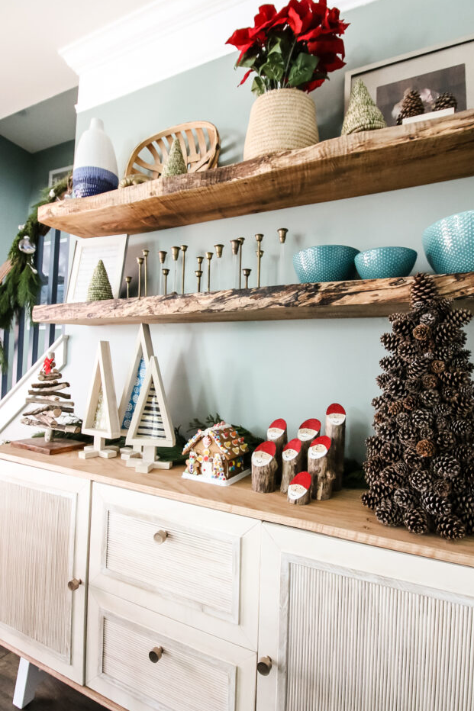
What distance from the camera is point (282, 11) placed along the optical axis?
3.37 feet

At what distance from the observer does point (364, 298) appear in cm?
89

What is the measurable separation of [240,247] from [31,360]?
1.57 metres

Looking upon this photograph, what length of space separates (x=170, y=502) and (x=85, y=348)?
0.98 m

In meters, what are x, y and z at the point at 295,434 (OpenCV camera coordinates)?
(0.19, 0.25, 1.22)

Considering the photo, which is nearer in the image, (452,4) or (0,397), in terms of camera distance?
(452,4)

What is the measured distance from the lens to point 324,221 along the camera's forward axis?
122cm

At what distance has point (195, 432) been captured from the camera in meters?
1.37

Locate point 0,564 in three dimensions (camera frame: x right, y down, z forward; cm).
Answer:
(-77, 68, 122)

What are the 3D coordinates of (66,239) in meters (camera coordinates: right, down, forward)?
(-1.36, -0.92, 3.07)

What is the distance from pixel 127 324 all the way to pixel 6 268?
3.46ft

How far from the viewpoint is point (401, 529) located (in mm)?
741

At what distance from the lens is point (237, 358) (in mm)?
1332

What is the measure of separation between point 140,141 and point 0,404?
1.40 m

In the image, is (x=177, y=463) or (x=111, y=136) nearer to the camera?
(x=177, y=463)

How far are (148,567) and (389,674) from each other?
57 centimetres

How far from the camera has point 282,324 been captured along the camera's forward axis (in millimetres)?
1252

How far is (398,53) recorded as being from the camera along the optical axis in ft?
3.80

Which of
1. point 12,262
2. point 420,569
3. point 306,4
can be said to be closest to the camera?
point 420,569

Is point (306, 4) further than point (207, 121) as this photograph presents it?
No

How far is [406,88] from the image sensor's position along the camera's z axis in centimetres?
111

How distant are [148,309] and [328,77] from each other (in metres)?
0.91

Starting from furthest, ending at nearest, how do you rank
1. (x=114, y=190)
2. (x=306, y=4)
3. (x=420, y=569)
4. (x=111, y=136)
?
(x=111, y=136) → (x=114, y=190) → (x=306, y=4) → (x=420, y=569)
